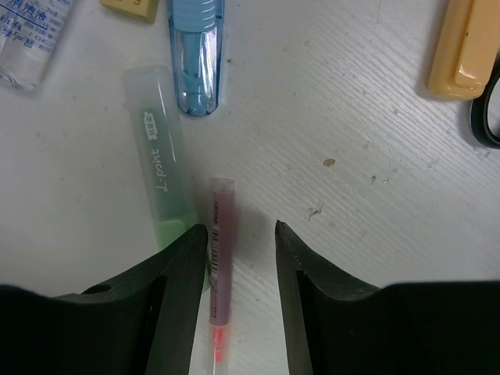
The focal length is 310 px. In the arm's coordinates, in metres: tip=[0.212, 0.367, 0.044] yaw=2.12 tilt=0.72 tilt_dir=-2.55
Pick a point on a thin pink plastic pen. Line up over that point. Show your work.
Thin pink plastic pen: at (222, 234)
Going straight down, the gripper lands at: (243, 221)
Gap right in the image ≈ -0.011 m
Gap up in the image ≈ -0.006 m
Image right, in the arm's axes = (cos(yaw), sin(yaw)) = (cos(2.12), sin(2.12)) = (-0.522, 0.853)
Image up, in the arm's axes = (-sin(yaw), cos(yaw)) = (-0.853, -0.522)
Move = gap right * image right + gap up * image up = -0.011 * (-0.522, 0.853) + (-0.006) * (-0.853, -0.522) = (0.011, -0.006) m
New position = tip + move = (0.212, 0.367) + (0.011, -0.006) = (0.223, 0.361) m
Length of the move = sqrt(0.011^2 + (-0.006)^2) = 0.013 m
Already lined up (within 0.02 m)? 0.013 < 0.02, so yes
